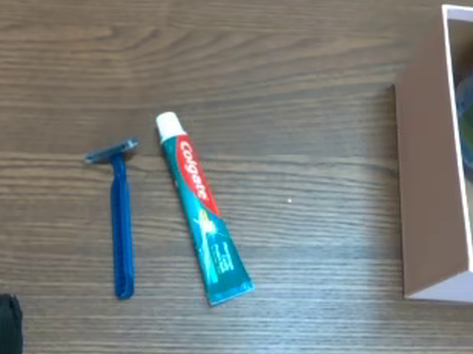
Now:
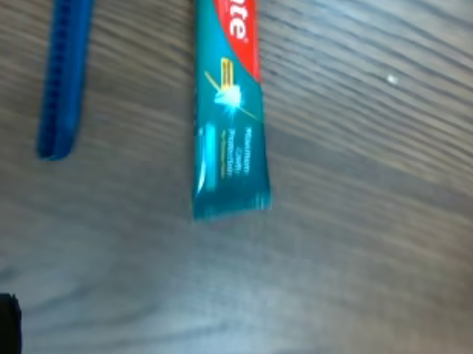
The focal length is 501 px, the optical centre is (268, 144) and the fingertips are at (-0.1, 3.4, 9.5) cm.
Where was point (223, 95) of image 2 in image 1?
[205, 228]
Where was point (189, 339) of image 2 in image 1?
out of view
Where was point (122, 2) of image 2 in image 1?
[144, 209]
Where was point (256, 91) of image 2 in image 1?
[221, 222]
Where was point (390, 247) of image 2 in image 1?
[335, 292]
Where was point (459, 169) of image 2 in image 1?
[349, 233]
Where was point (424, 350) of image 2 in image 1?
out of view
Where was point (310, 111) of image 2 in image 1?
[255, 230]
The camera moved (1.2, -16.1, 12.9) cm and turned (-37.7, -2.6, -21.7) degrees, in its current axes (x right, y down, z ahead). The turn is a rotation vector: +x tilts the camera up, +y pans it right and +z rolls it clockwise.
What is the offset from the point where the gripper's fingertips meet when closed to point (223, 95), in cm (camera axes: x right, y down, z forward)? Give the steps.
In image 1: (205, 228)
Lens distortion: small
Corrected for the turn = (205, 228) rotated by (37.7, 2.6, 21.7) degrees = (261, -146)
Parallax in y = -146 - 95 = -241 px
Pixels from centre = -146 - 144 = -290 px
Depth = (focal length · move down - pixels from centre · move ahead) / parallax = (501 · (-16.1) - (-290) · 12.9) / (-241) = (-8066.1 - (-3741)) / (-241) = -4325.1 / (-241) = 17.9 cm
Right of the camera = (x - centre x) · depth / focal length = (223 - 268) · 17.9 / 501 = -1.6 cm
Down from the camera = (y - centre y) · depth / focal length = (95 - 144) · 17.9 / 501 = -1.8 cm
From the fingertips = (right, down, depth) - fingertips = (-1.6, -1.8, 17.9) - (-0.1, 3.4, 9.5) = (-1.5, -5.2, 8.4) cm
Between the fingers? no
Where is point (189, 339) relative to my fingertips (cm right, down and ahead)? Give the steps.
In image 1: out of view, so can't triangulate
Depth by eye ≈ 22.3 cm
Right of the camera = (x - centre x) · depth / focal length = (189 - 268) · 22.3 / 501 = -3.5 cm
Down from the camera = (y - centre y) · depth / focal length = (339 - 144) · 22.3 / 501 = 8.7 cm
From the fingertips = (right, down, depth) - fingertips = (-3.5, 8.7, 22.3) - (-0.1, 3.4, 9.5) = (-3.4, 5.3, 12.8) cm
Between the fingers? no
